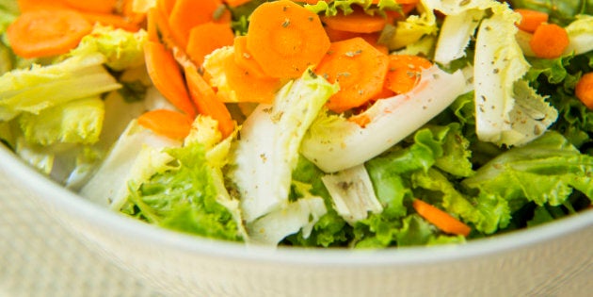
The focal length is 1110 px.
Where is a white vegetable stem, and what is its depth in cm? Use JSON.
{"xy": [382, 123], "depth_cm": 37.8}
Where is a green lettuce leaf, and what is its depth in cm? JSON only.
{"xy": [184, 198], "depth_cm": 37.7}
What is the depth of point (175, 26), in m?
0.428
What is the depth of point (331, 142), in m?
0.376
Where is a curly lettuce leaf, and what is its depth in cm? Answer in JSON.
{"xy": [505, 86], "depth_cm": 38.8}
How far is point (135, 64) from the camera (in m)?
0.435
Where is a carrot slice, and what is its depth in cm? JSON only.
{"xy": [47, 32], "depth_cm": 43.5}
